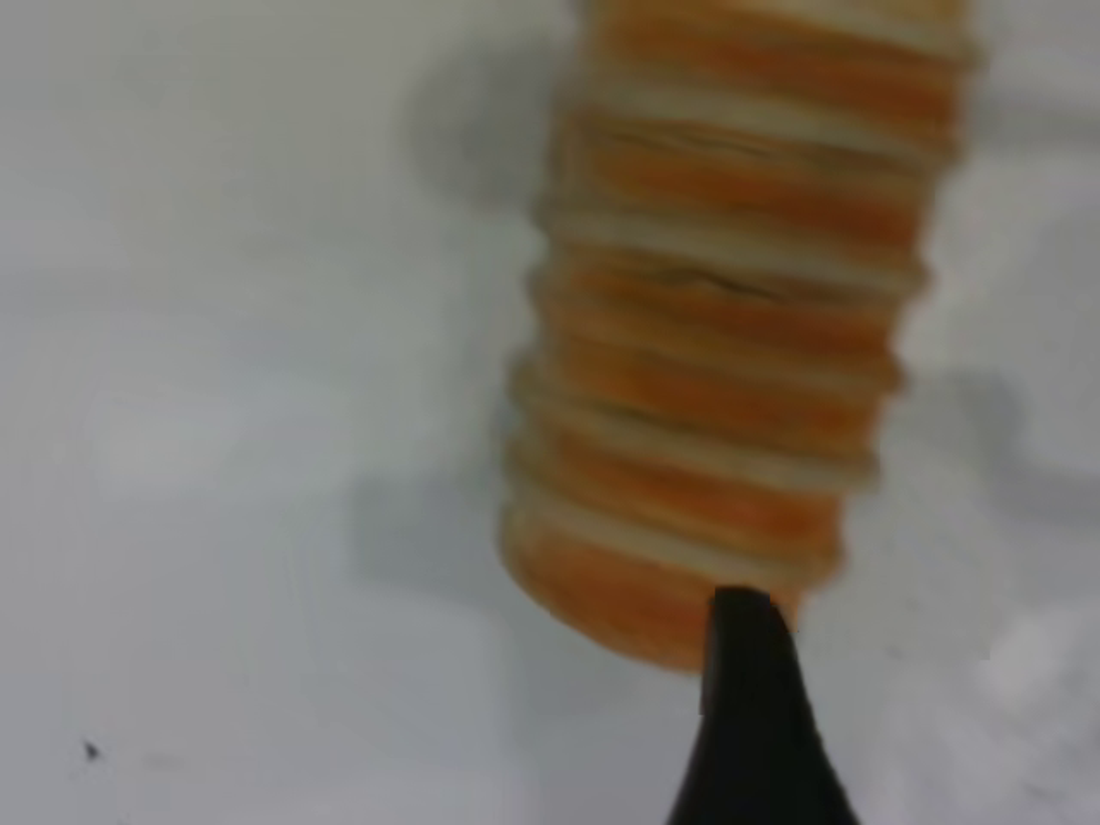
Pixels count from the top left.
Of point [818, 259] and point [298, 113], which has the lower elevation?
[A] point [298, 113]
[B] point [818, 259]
[A] point [298, 113]
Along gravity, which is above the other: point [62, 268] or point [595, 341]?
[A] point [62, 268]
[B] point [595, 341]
[B] point [595, 341]
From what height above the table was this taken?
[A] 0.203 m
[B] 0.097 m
[A] 0.203 m
